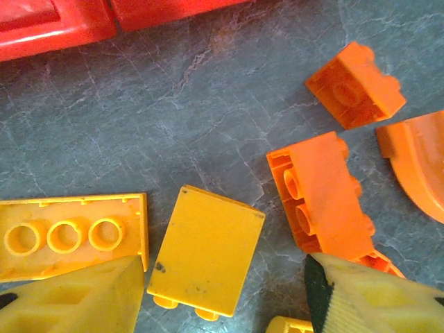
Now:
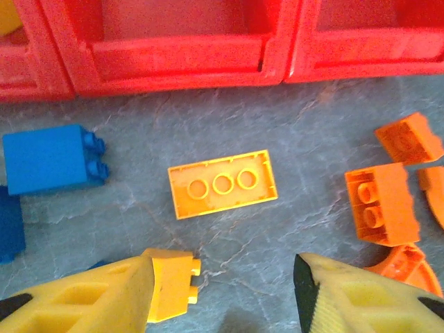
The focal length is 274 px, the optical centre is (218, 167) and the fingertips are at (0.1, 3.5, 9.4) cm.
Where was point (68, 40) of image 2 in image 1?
out of view
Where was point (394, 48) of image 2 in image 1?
out of view
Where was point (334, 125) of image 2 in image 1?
[241, 84]
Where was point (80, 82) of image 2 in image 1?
out of view
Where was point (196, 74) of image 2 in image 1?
out of view
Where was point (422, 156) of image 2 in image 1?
[373, 111]
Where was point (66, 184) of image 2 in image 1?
out of view
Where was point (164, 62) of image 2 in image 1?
out of view
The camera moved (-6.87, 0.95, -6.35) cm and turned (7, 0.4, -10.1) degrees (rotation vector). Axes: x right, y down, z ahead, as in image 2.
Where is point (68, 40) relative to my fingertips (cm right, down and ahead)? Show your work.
Match in image 1: out of view, so can't triangulate
Depth by eye ≈ 12.8 cm
Right of the camera = (x − centre x) × depth ÷ focal length = (68 − 218) × 12.8 ÷ 274 = -7.0 cm
Down from the camera = (y − centre y) × depth ÷ focal length = (40 − 167) × 12.8 ÷ 274 = -5.9 cm
From the fingertips = (right, down, depth) − fingertips = (-7.0, -5.9, 12.8) − (0.1, 3.5, 9.4) = (-7.1, -9.4, 3.4) cm
Between the fingers? no
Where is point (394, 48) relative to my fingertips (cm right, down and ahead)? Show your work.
Match in image 1: out of view, so can't triangulate
Depth by eye ≈ 16.5 cm
Right of the camera ≈ 10.7 cm
Down from the camera ≈ -7.3 cm
From the fingertips = (right, down, depth) − fingertips = (10.7, -7.3, 16.5) − (0.1, 3.5, 9.4) = (10.6, -10.8, 7.1) cm
Between the fingers? no
